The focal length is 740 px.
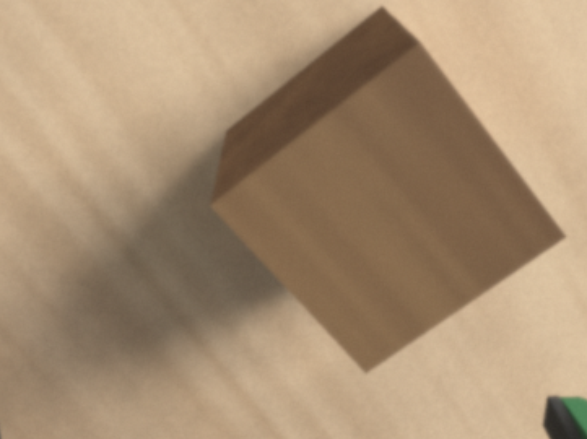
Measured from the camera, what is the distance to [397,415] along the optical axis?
0.140m

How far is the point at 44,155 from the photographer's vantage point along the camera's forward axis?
0.118 meters

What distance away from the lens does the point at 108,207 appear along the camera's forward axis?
122mm

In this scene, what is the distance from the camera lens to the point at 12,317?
0.426 ft

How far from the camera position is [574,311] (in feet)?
0.433

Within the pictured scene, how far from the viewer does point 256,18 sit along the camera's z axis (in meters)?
0.110
